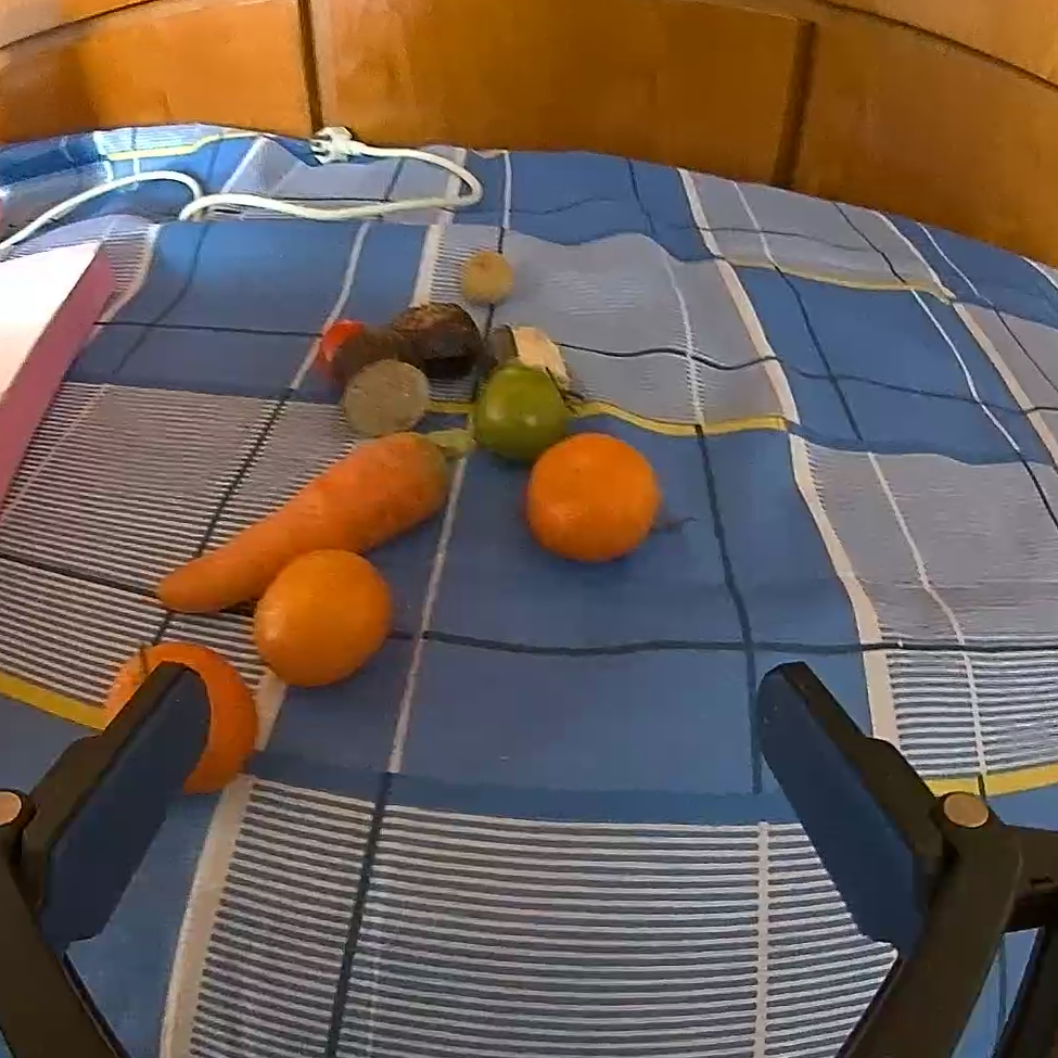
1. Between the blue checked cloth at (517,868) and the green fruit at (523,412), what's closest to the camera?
The closer one is the blue checked cloth.
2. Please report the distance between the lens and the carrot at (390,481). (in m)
It's about 0.201 m away.
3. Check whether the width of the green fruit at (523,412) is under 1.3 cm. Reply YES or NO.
NO
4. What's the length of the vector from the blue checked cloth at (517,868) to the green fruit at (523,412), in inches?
Approximately 5.8 in.
